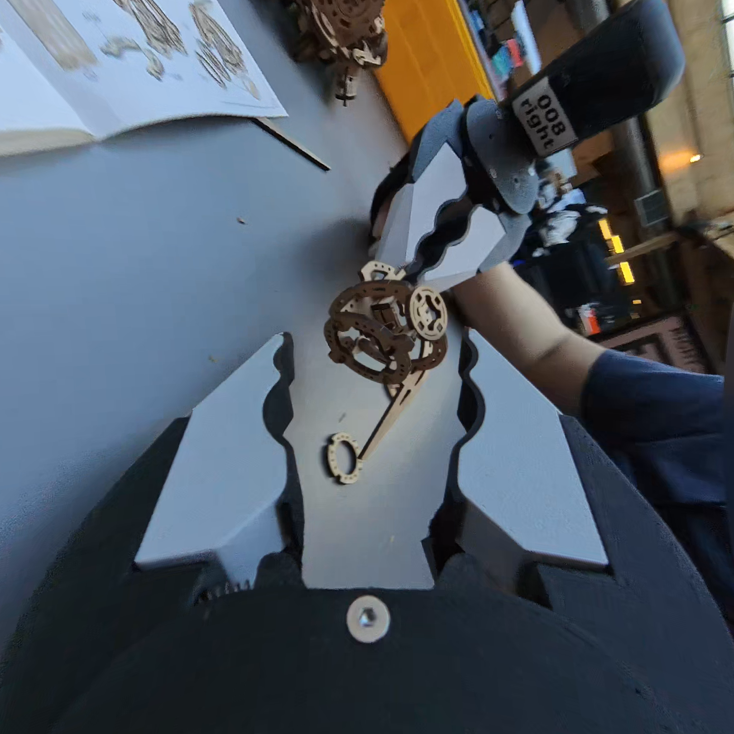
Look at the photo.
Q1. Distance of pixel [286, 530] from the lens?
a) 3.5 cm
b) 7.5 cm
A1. b

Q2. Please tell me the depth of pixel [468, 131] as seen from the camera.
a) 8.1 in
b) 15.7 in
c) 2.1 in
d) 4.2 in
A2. a

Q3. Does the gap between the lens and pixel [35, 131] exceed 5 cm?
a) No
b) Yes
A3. b

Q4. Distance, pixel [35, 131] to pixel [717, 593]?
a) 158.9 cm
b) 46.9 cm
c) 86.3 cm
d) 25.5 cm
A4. b

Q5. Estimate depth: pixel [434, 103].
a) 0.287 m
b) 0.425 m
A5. b

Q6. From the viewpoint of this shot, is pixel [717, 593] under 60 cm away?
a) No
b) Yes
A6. b

